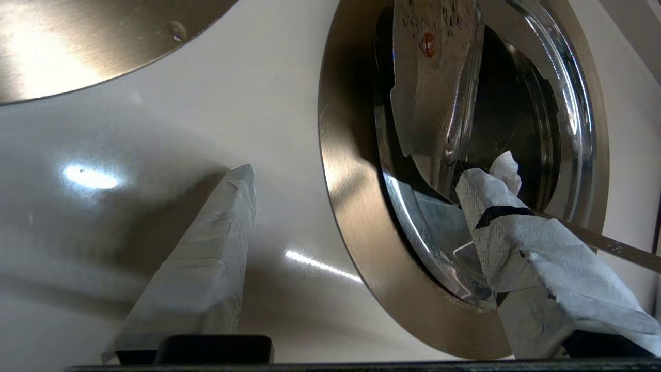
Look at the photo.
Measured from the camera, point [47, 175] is 112 mm away.
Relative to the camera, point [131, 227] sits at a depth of 124 mm.
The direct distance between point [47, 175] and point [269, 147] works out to 80 mm.
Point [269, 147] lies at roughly 150 mm from the camera.
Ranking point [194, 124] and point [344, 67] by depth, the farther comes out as point [344, 67].
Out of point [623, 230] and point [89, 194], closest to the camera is point [89, 194].
